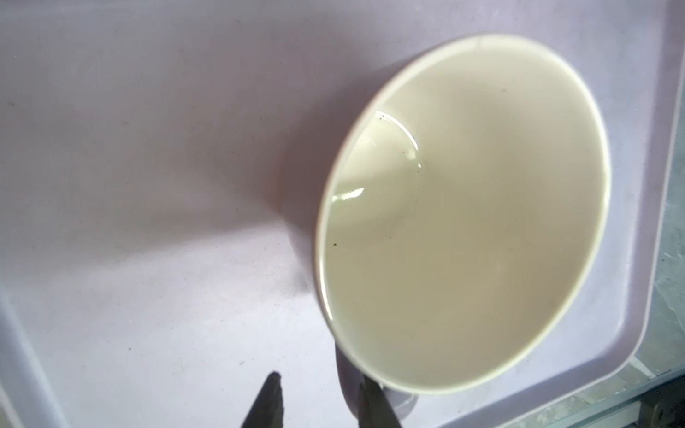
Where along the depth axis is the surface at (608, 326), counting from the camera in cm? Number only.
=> 26
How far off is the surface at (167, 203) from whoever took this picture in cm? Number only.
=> 13
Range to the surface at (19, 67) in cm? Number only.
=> 11
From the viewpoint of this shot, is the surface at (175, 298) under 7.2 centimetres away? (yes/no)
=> no
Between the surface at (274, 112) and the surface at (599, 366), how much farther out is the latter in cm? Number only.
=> 12
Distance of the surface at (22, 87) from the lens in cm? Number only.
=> 11
